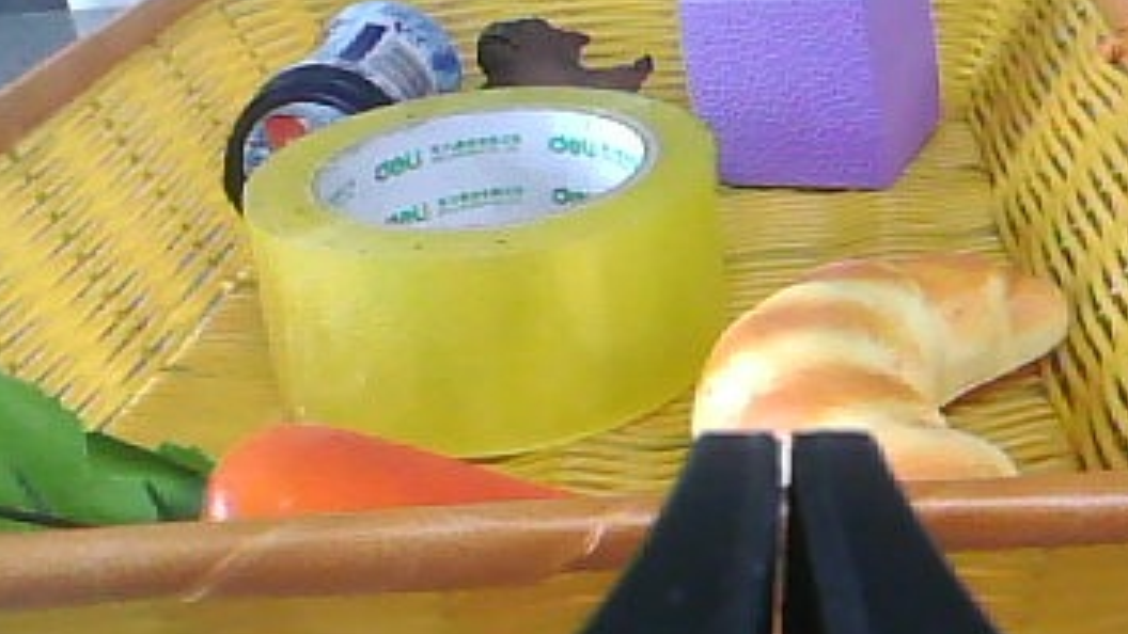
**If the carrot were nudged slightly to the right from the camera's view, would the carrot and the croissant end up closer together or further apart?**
Closer together

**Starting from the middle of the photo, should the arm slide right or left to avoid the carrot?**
Right

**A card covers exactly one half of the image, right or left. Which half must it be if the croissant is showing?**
Left

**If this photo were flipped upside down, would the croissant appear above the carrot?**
No

